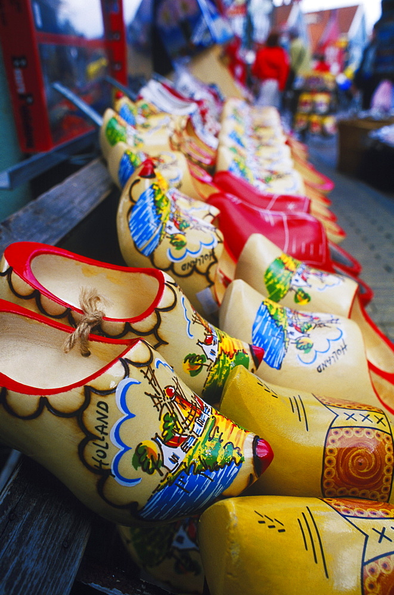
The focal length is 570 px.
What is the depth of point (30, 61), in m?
0.775
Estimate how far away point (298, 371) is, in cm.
55.4
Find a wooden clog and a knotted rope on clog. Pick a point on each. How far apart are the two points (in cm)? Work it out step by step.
Wooden clog: pixel (167, 235), depth ≈ 60.6 cm
Knotted rope on clog: pixel (86, 320), depth ≈ 44.7 cm
Difference across the image ≈ 10.0 cm
Depth difference = 60.6 - 44.7 = 15.9 cm
Distance = √(difference across the image² + depth difference²) = √(10.0² + 15.9²) = 18.8 cm
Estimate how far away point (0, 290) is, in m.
0.467
